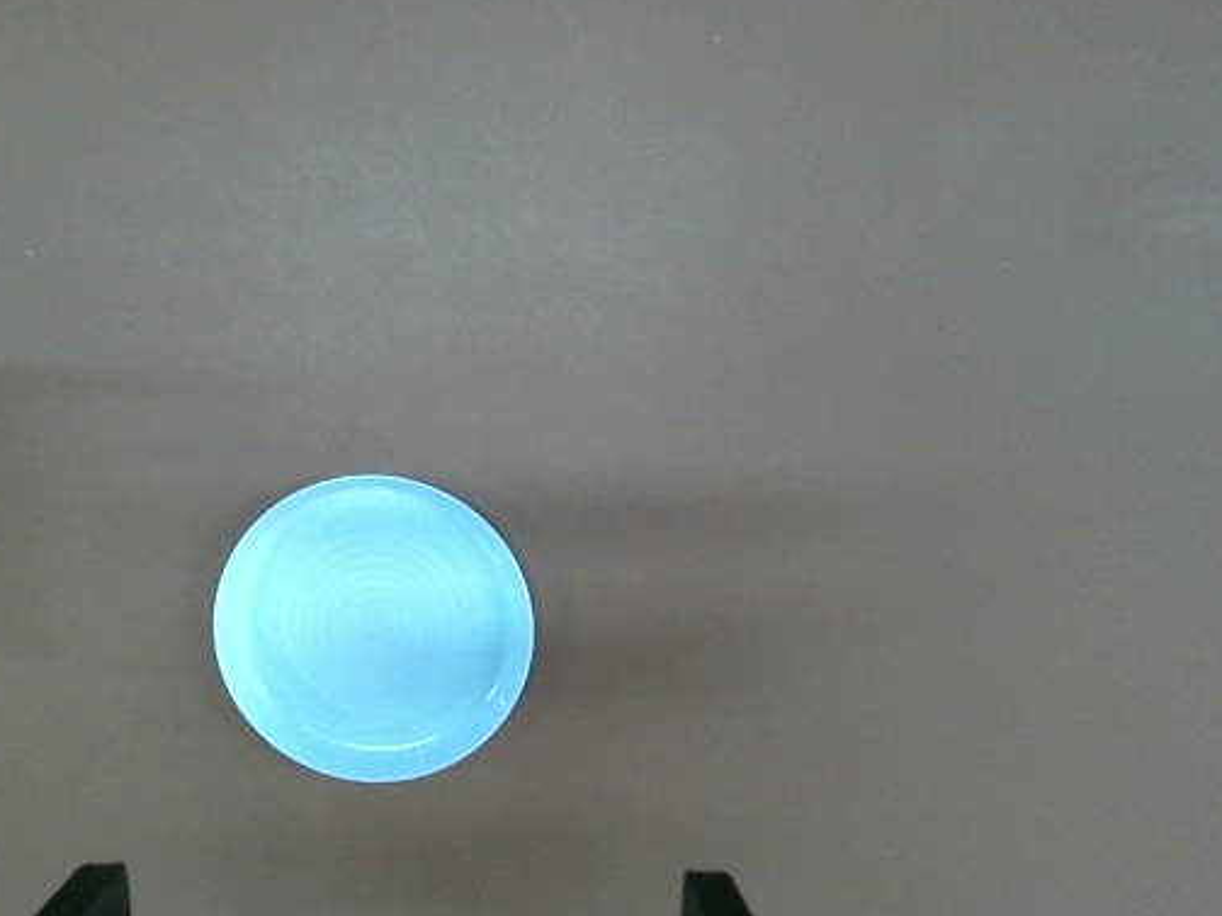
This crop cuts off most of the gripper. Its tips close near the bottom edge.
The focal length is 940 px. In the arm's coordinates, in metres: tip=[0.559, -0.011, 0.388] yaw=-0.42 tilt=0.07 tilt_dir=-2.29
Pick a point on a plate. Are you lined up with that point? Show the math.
Plate: at (370, 608)
Spot straight below the gripper: (465, 534)
Error right in the image ≈ -0.057 m
Error up in the image ≈ -0.045 m
Image right, in the arm's axes = (cos(yaw), sin(yaw)) = (cos(-0.42), sin(-0.42)) = (0.913, -0.408)
Image up, in the arm's axes = (-sin(yaw), cos(yaw)) = (0.408, 0.913)
Move = error right · image right + error up · image up = -0.057 · (0.913, -0.408) + (-0.045) · (0.408, 0.913) = (-0.070, -0.018) m
Target = tip + move = (0.559, -0.011) + (-0.070, -0.018) = (0.489, -0.029) m
Length of the move = √((-0.070)² + (-0.018)²) = 0.072 m
Lined up (within 0.02 m)? 0.072 ≥ 0.02, so no
